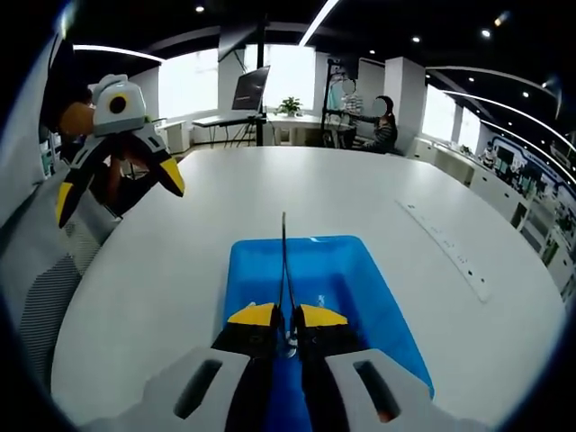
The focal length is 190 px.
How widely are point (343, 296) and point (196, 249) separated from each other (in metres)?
0.185

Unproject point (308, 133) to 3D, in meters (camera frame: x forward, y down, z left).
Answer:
(2.556, -1.249, -0.283)

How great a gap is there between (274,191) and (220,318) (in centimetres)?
26.8

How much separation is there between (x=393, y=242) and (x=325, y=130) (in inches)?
82.53

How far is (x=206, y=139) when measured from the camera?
4.006 metres

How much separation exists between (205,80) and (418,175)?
470.1cm

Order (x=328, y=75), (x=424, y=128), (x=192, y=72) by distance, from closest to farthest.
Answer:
(x=328, y=75), (x=192, y=72), (x=424, y=128)

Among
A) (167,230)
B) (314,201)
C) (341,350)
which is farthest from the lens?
(314,201)

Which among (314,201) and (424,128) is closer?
(314,201)

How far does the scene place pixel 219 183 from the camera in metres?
0.398

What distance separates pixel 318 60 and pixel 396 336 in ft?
15.967

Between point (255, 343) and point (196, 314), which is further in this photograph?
point (196, 314)

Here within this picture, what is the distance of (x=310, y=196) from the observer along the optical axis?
14.18 inches

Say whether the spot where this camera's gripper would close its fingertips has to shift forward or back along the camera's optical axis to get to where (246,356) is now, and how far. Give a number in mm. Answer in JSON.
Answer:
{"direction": "back", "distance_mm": 71}

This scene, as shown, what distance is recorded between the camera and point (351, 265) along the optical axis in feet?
0.590

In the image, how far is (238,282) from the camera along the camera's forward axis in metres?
0.146

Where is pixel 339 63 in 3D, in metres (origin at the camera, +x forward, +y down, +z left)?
(1.351, -1.536, -0.501)

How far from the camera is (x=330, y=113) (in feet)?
5.682

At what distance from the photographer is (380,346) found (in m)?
0.114

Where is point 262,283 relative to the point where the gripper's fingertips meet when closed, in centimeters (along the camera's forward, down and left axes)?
(5.8, 0.3, 3.1)

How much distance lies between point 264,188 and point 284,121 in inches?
77.14

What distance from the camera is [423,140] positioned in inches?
97.57

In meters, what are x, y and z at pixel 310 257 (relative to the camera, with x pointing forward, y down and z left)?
(0.182, 0.037, -0.021)

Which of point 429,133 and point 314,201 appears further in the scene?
point 429,133

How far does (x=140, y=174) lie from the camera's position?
258.2cm

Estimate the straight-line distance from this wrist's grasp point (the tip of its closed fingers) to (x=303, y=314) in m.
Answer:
0.033

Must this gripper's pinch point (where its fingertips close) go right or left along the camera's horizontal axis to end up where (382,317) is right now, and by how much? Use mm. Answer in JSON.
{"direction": "right", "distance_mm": 70}
